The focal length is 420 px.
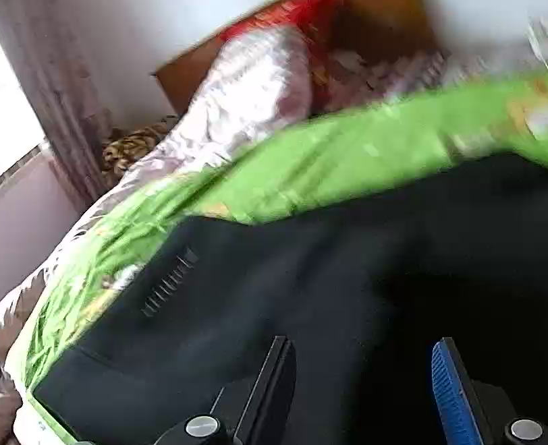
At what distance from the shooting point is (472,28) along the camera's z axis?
134.4 centimetres

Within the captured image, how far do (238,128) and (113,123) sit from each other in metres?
1.504

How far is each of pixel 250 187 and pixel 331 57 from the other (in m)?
1.159

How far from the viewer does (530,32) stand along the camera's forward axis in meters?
1.104

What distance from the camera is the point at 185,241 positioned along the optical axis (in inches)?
13.02

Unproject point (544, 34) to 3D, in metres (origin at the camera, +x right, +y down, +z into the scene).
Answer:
(0.837, -0.640, 1.050)

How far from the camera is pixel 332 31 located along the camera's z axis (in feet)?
5.235

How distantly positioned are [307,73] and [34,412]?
4.078 ft

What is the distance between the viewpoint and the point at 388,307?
6.46 inches

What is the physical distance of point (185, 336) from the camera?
242mm

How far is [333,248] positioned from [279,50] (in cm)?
128.1

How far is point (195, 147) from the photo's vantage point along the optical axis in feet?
5.209

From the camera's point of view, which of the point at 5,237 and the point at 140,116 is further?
the point at 140,116

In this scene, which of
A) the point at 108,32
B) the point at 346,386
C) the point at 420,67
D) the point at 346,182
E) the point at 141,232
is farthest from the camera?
the point at 108,32

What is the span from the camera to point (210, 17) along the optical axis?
1883mm

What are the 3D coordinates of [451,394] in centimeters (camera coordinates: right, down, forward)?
(4.0, 4.0, 8.5)

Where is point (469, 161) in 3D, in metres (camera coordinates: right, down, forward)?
(0.131, -0.043, 0.260)

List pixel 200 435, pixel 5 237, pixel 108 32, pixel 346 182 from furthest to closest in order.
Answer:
pixel 108 32 > pixel 5 237 > pixel 346 182 > pixel 200 435

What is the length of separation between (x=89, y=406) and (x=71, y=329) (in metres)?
0.294

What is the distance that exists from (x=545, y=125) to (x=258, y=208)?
0.305 metres

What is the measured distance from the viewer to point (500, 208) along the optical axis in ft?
0.721

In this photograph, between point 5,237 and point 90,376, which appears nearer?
point 90,376

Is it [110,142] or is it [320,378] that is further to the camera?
[110,142]
